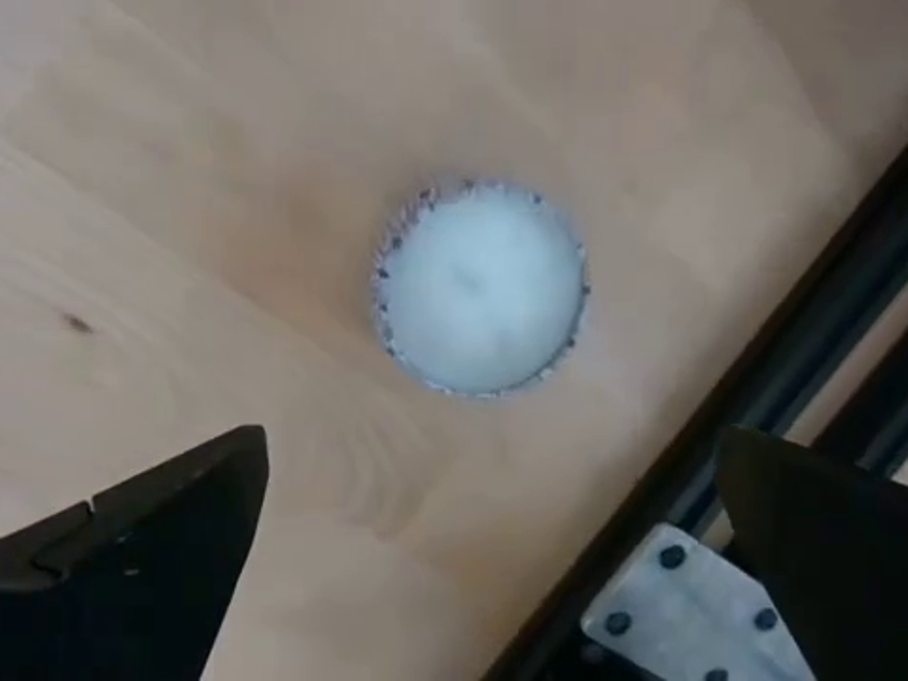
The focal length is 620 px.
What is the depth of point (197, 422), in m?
0.197
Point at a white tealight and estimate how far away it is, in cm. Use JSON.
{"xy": [483, 284], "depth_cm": 17.0}
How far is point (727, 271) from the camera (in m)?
0.225
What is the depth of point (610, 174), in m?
0.206
